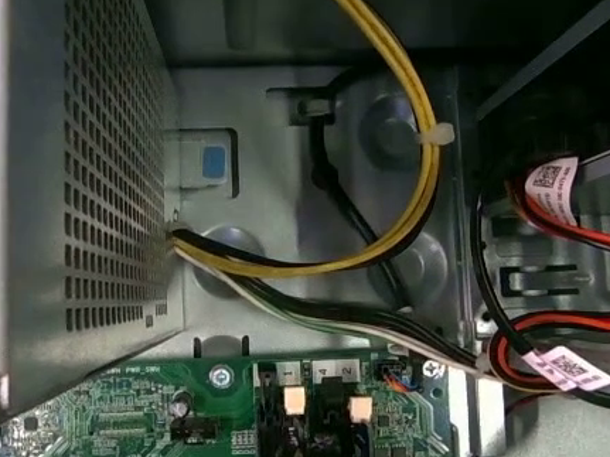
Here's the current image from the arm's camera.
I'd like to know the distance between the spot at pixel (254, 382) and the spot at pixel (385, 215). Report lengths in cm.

7.8 cm or so.

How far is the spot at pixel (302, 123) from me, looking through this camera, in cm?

It's 21.5 cm away.

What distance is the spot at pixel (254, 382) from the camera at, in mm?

Estimated at 190 mm.

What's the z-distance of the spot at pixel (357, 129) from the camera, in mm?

Roughly 217 mm.

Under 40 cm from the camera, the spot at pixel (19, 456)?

yes

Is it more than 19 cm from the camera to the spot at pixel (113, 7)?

no

